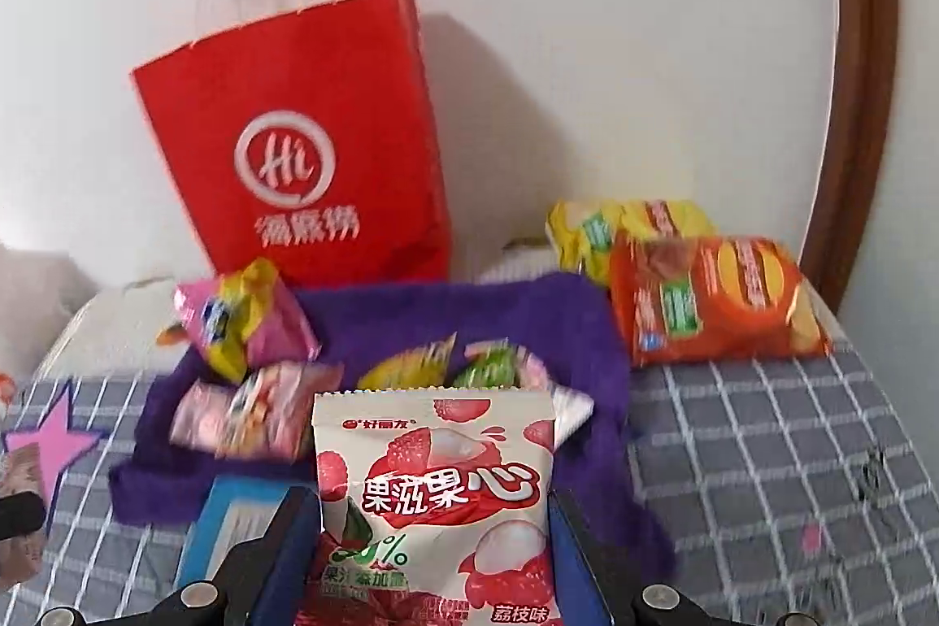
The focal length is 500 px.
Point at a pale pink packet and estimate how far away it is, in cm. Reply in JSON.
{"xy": [431, 561], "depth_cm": 10.6}
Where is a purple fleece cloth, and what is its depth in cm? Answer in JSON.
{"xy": [558, 315], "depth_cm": 37.8}
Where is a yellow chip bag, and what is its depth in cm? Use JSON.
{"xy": [580, 230], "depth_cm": 41.9}
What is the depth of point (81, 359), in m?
0.481
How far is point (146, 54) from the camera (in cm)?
38.5
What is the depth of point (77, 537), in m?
0.311
